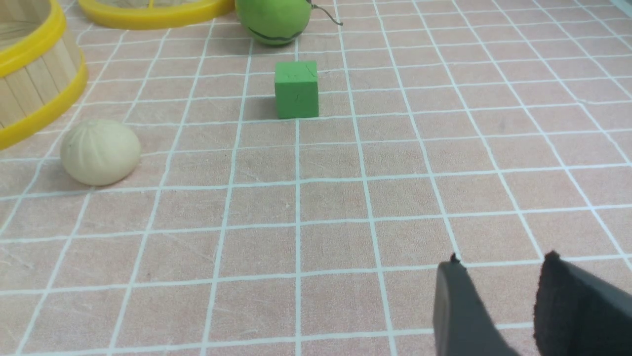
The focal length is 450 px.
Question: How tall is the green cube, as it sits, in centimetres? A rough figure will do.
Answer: 3 cm

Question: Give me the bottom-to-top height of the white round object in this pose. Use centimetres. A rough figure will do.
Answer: 4 cm

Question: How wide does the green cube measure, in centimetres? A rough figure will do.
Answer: 3 cm

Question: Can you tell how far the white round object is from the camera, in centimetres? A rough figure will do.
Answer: 31 cm

